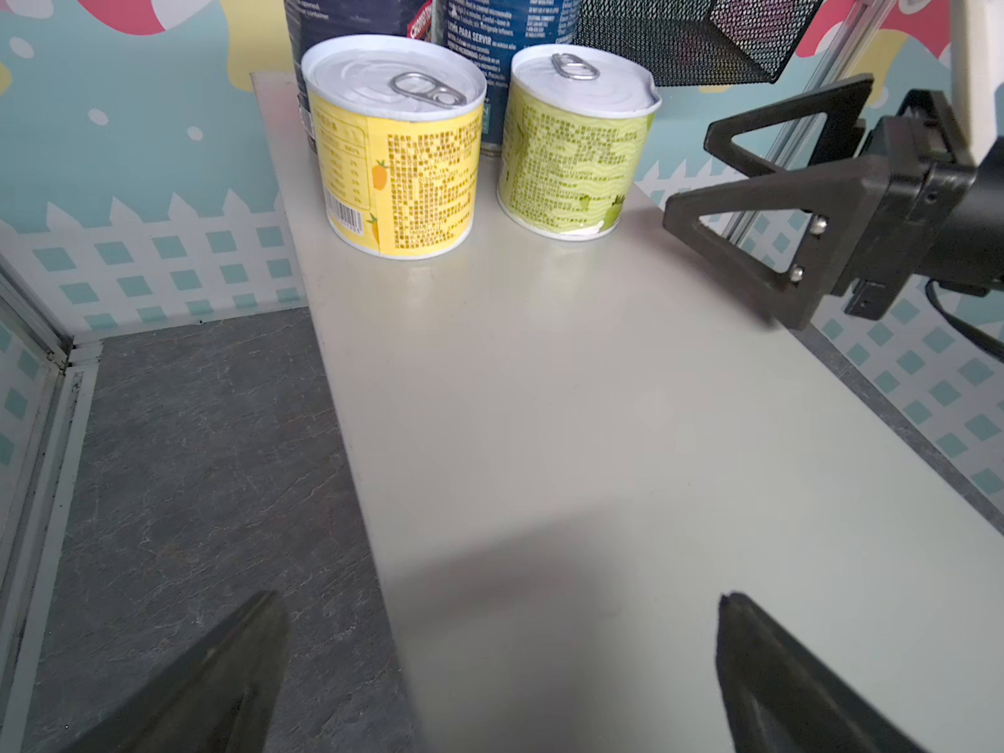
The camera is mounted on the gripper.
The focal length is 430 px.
Judging by the image, how wide do you think the short yellow can at (397,92) is? Roughly is fine. Reply in plain English.
68 mm, roughly.

What's the range from the camera to the short yellow can at (397,92)? Roughly is fine. Reply in plain English.
About 174 mm.

